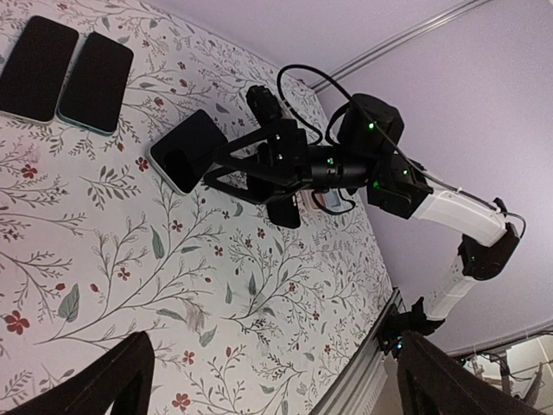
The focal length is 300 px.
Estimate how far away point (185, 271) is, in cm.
29.7
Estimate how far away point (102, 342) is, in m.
0.197
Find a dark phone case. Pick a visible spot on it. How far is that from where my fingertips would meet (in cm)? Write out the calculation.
Where the fingertips would meet: at (275, 352), depth: about 9.4 cm
Dark phone case: at (183, 153), depth: about 34.7 cm
Ahead = object depth - fingertip depth = 34.7 - 9.4 = 25.3 cm
Right of the fingertips: about -11.1 cm
Down from the fingertips: about -11.3 cm
Distance = sqrt(ahead^2 + right^2 + down^2) = sqrt(25.3^2 + (-11.1)^2 + (-11.3)^2) = 29.8 cm
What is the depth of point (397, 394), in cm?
60.2
